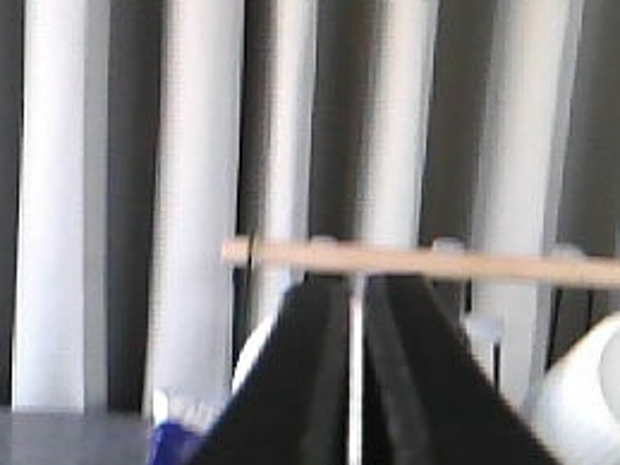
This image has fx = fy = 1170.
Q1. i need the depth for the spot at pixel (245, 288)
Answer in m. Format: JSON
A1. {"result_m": 0.750}

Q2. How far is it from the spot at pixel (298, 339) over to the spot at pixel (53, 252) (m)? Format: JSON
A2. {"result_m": 0.664}

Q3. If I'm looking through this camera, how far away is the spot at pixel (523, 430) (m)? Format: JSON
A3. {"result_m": 0.086}

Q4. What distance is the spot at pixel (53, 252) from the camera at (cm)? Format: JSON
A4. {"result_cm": 75.0}

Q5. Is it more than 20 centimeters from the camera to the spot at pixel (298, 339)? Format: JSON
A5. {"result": false}

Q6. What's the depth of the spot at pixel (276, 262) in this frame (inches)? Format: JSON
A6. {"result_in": 23.9}

